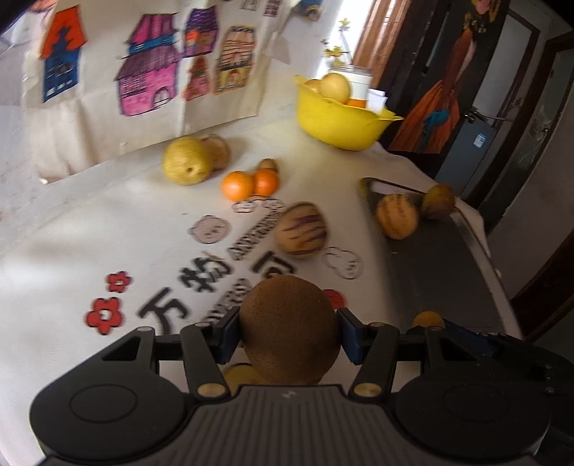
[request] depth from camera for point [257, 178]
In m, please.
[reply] 0.289 m
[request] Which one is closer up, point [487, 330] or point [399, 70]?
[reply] Point [487, 330]
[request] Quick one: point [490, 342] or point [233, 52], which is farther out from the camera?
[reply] Point [233, 52]
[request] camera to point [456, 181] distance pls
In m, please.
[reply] 1.654 m
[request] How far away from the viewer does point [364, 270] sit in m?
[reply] 0.262 m
